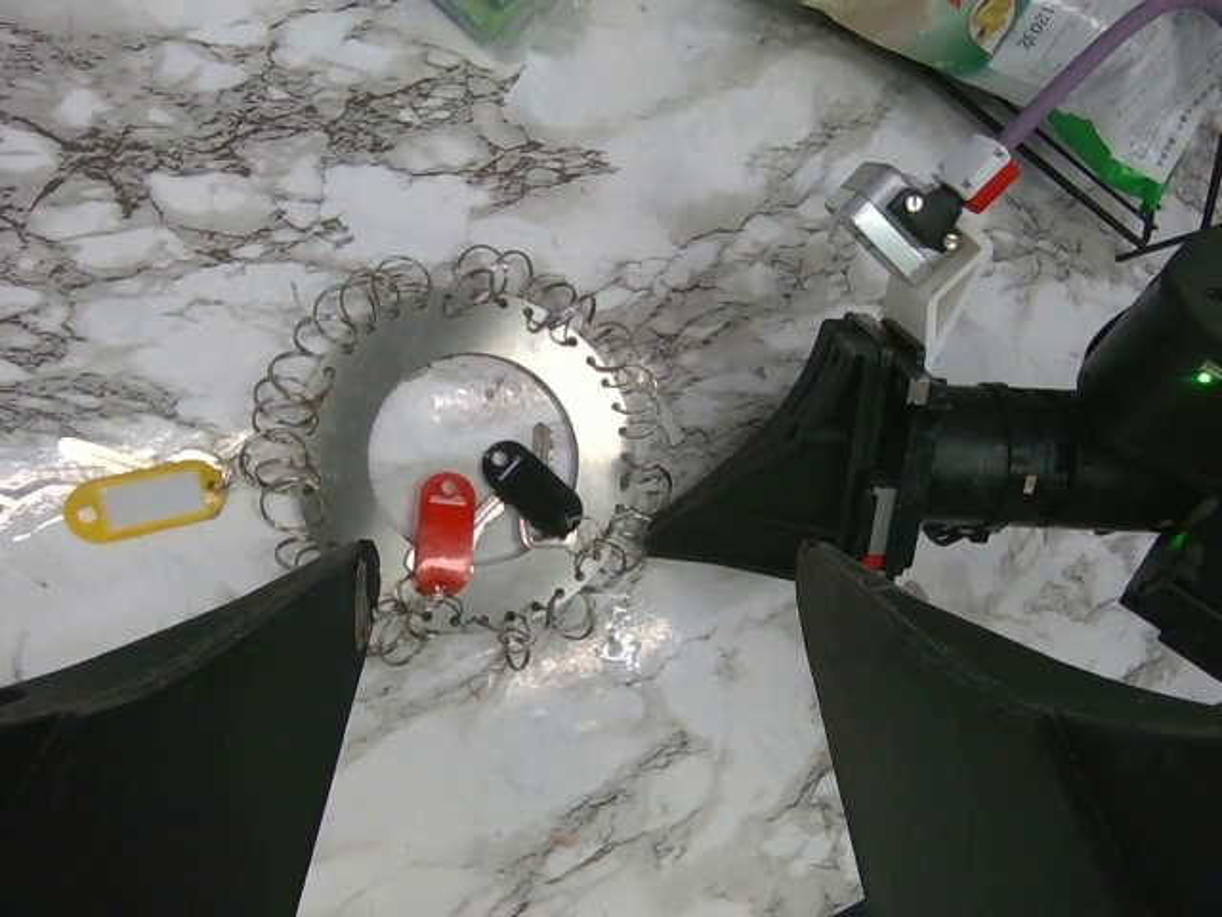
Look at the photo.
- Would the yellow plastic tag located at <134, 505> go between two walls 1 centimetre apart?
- no
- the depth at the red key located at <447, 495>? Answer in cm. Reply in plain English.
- Along the camera's viewing axis, the red key located at <447, 495> is 29.7 centimetres out.
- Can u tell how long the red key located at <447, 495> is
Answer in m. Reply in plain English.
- At full length, the red key located at <447, 495> measures close to 0.047 metres.
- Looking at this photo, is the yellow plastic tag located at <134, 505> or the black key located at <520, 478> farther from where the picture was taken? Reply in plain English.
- Of the yellow plastic tag located at <134, 505> and the black key located at <520, 478>, the more distant from the viewpoint is the black key.
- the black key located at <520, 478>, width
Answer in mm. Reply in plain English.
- The black key located at <520, 478> measures 21 millimetres across.
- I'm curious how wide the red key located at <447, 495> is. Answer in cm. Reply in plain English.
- The real width of the red key located at <447, 495> is roughly 2.3 centimetres.
